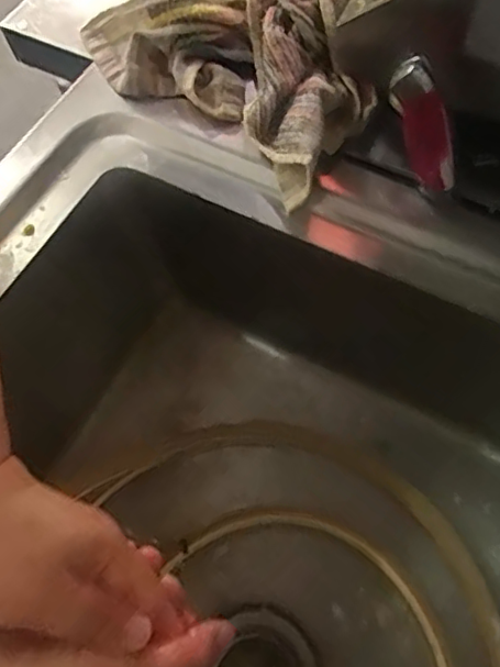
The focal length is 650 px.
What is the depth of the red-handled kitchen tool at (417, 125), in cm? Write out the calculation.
Edge pixels: (404, 60), (446, 193)
Real size across the line of sight ≈ 9.1 cm
Apparent size = √((446 − 404)² + (193 − 60)²) = 139 px
Depth = focal length × real size / apparent size = 650 × 9.1 / 139 = 42.6 cm
